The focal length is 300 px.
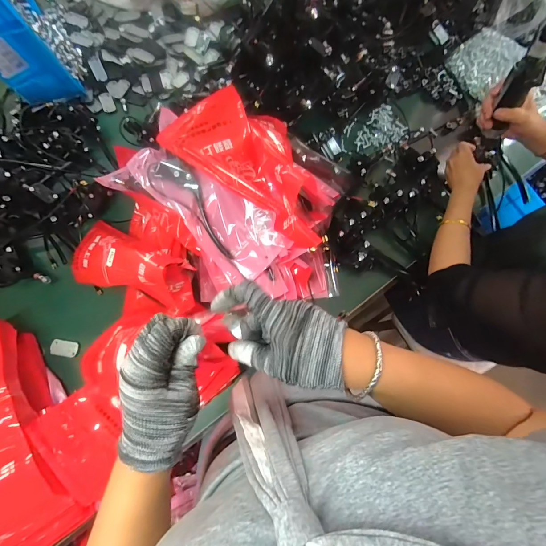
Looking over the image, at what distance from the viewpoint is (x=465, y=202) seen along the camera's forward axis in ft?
1.942

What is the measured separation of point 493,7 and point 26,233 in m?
1.151

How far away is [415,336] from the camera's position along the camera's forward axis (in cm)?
79.7

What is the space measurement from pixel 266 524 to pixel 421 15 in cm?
101.1

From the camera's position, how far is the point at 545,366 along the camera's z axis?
538mm

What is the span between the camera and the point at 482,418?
0.282 m

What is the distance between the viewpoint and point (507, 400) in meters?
0.297

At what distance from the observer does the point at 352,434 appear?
0.219 m

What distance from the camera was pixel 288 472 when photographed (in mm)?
197

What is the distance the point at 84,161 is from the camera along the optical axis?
0.672 meters

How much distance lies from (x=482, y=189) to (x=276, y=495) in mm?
740

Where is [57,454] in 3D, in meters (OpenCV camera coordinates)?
(-0.343, 0.288, 0.484)

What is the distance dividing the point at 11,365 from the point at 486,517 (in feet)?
2.158

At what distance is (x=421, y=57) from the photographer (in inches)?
28.93

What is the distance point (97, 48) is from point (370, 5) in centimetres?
66.9

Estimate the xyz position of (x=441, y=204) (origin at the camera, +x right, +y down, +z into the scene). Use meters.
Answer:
(0.364, -0.149, 0.658)

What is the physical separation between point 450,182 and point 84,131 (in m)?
0.793

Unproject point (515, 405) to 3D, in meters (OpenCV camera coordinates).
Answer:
(0.237, 0.129, 0.297)

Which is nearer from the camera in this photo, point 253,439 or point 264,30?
point 253,439

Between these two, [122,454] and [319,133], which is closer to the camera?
[122,454]

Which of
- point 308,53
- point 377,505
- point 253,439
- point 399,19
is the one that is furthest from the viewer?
point 399,19

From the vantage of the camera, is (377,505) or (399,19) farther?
(399,19)

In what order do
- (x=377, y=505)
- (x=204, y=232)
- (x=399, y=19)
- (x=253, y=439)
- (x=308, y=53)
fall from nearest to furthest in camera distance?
(x=377, y=505) → (x=253, y=439) → (x=204, y=232) → (x=308, y=53) → (x=399, y=19)
